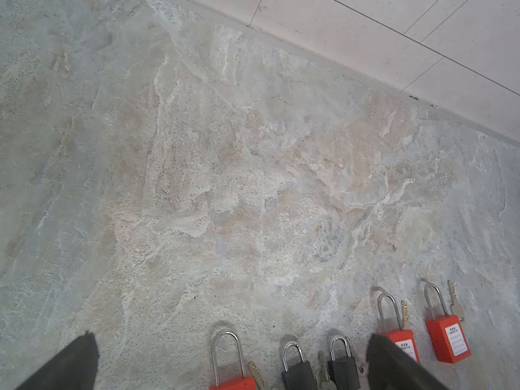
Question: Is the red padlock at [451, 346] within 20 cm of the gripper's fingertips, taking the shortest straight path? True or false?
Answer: false

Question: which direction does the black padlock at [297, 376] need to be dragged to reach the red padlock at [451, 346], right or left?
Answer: right

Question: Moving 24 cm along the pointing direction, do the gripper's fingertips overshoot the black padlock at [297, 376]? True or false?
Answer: true

